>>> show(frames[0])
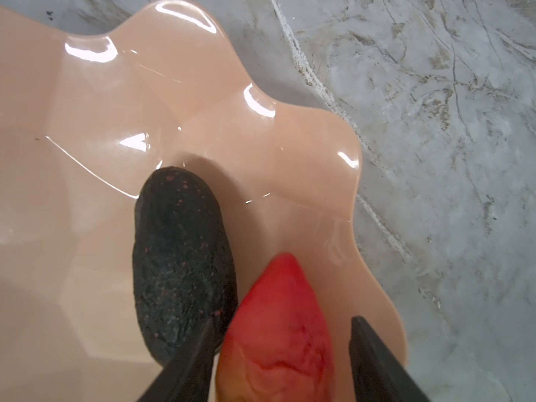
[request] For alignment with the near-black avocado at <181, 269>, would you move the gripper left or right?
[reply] left
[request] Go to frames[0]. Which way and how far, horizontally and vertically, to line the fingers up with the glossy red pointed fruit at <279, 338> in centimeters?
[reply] 0.0 to the right, 0.4 down
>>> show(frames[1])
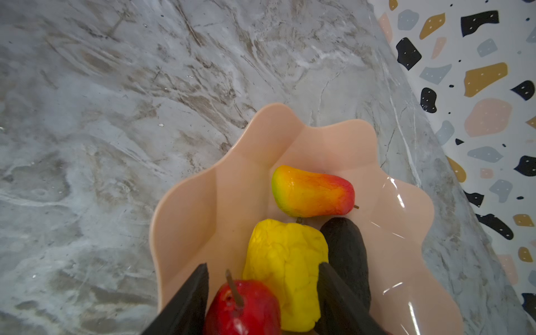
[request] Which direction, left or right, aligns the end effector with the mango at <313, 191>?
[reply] right
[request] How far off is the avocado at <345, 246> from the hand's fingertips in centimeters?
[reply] 10.0
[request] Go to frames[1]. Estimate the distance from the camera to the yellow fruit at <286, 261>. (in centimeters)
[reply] 12.4
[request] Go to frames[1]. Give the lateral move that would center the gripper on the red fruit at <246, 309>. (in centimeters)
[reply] 0.6 to the left
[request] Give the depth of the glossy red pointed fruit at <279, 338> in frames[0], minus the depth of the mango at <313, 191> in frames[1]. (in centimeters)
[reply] -6.0
